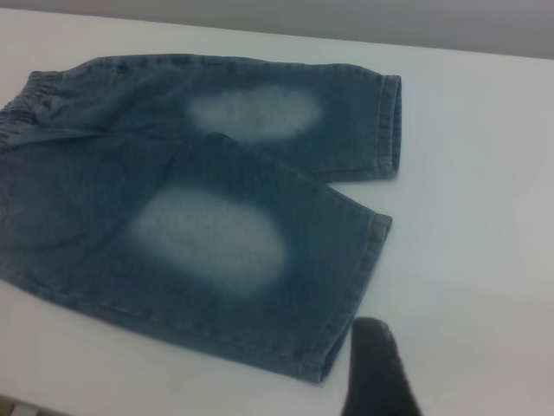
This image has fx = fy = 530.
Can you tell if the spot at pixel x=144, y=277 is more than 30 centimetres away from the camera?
Yes.
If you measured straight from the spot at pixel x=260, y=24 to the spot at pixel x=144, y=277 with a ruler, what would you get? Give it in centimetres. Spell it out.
Fifty-one centimetres.
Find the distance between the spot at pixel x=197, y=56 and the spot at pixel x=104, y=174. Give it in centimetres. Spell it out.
Twenty-two centimetres.
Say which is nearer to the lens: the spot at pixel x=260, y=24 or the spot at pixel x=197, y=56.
The spot at pixel x=197, y=56.
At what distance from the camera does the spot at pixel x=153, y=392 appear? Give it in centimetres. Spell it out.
Forty-four centimetres.
